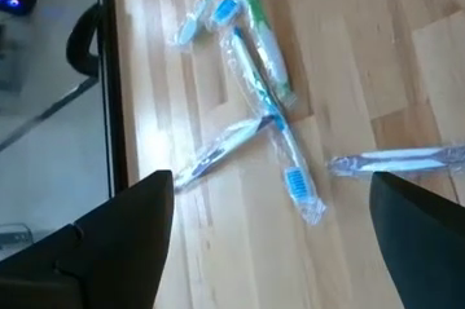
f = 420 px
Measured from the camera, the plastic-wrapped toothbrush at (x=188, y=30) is 43.7 cm away.
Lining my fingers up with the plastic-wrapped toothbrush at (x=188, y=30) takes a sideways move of 6.6 cm left.
